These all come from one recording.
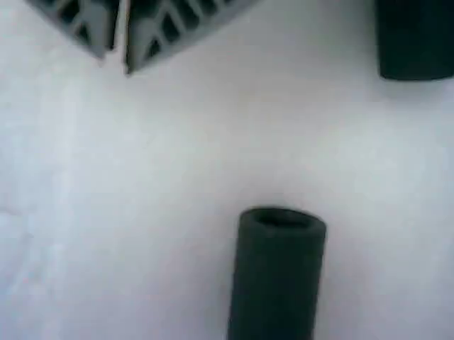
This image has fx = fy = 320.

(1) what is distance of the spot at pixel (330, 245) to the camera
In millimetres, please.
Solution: 153 mm.
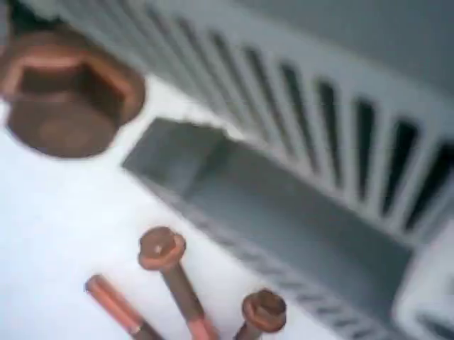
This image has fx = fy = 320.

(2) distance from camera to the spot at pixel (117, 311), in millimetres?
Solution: 215 mm.
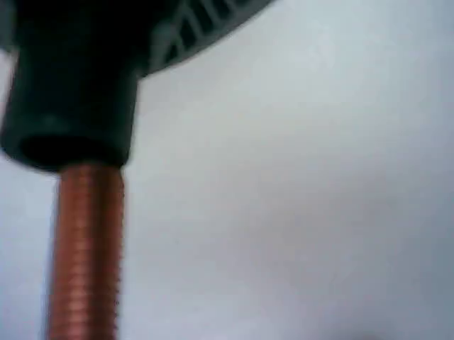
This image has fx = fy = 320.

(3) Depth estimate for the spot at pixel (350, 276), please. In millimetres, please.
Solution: 231 mm.
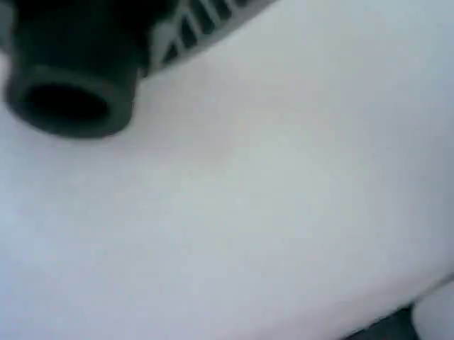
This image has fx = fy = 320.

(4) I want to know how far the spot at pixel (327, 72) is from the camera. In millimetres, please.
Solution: 124 mm.
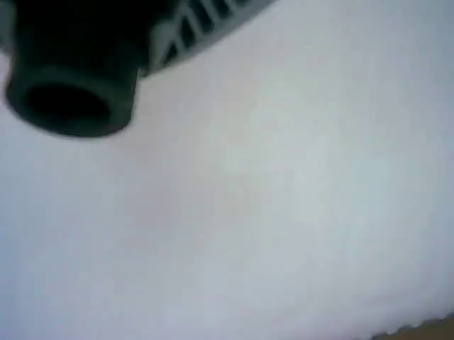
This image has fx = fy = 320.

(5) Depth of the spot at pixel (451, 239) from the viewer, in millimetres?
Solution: 192 mm.
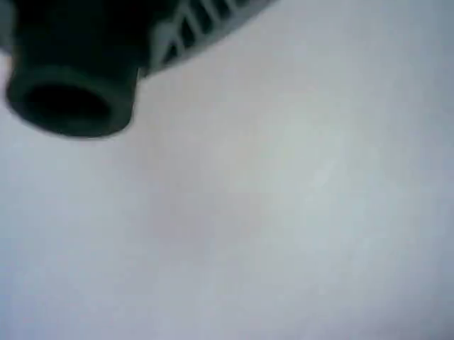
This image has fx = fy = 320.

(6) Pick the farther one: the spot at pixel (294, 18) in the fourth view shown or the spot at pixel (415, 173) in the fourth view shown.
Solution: The spot at pixel (415, 173) in the fourth view shown.
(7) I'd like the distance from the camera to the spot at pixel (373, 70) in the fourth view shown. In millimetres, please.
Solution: 122 mm.
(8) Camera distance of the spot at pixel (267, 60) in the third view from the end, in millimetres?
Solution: 124 mm.
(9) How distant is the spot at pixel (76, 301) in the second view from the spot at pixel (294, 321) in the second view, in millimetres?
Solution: 154 mm.
